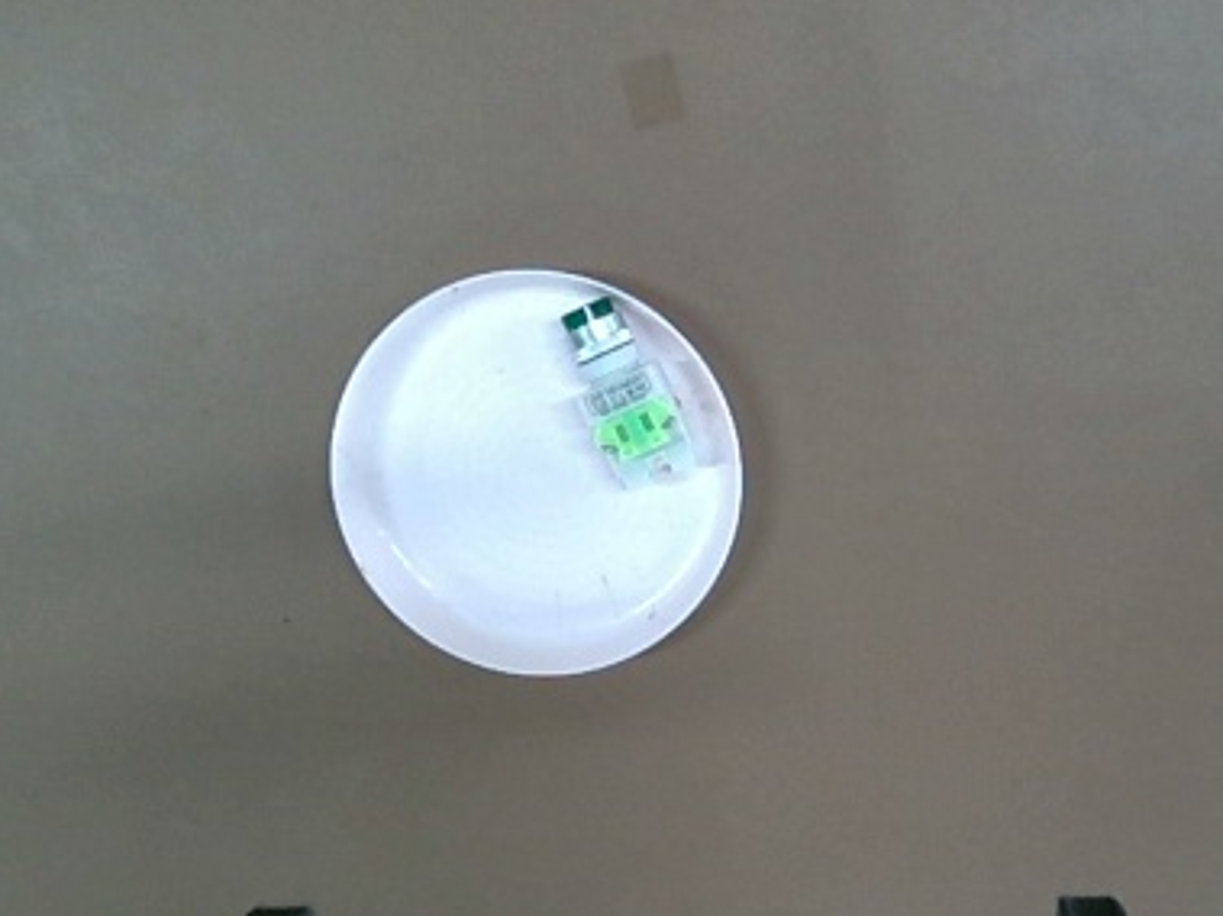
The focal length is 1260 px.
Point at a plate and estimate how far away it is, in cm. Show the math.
Position in the image: (488, 520)
Edge pixels: (389, 326), (683, 620)
Span in pixels = sqrt((683 - 389)^2 + (620 - 326)^2) = 416 px
True span: about 18.6 cm
Depth = focal length * true span / span in pixels = 1260 * 18.6 / 416 = 56.3 cm
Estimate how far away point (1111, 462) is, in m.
0.564
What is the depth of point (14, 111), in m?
0.558
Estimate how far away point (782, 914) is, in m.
0.608
